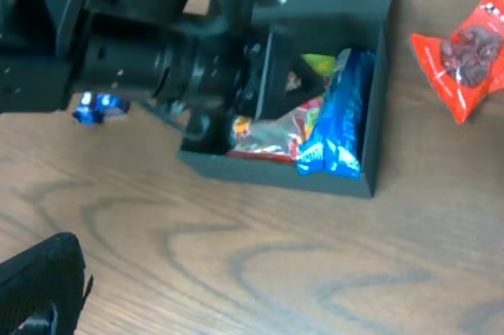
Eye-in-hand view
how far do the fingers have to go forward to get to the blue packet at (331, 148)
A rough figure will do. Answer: Looks like 31 cm.
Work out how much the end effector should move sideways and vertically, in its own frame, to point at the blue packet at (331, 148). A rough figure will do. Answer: To center the blue packet at (331, 148) on the tool axis, the gripper moves 3 cm right and 15 cm down.
